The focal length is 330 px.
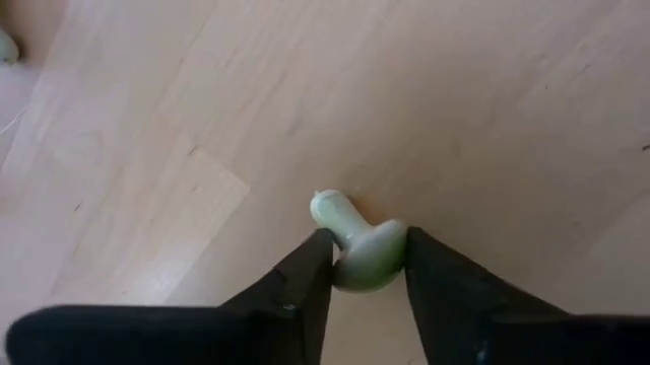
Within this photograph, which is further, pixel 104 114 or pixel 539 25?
pixel 104 114

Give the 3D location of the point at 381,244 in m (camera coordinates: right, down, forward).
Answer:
(0.016, 0.018, 0.098)

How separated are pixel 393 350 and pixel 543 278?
0.062 meters

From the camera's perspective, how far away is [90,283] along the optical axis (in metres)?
0.154

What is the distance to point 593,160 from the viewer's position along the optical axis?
101mm

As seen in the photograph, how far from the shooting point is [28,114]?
134 millimetres

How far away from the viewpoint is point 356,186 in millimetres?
117

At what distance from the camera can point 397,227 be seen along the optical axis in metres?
0.101

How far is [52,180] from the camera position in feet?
0.465

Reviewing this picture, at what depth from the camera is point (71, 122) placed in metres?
0.132

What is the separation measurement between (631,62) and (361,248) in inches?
3.67

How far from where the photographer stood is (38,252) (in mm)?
155

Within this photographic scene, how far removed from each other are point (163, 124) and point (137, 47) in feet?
0.093

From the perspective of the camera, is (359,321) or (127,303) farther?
(127,303)

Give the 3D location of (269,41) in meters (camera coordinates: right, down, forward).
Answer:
(-0.019, -0.048, 0.109)

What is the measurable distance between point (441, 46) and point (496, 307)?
0.077 meters

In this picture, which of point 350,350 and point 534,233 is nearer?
point 534,233

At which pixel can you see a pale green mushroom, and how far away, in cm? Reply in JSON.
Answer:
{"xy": [358, 246], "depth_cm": 9.9}
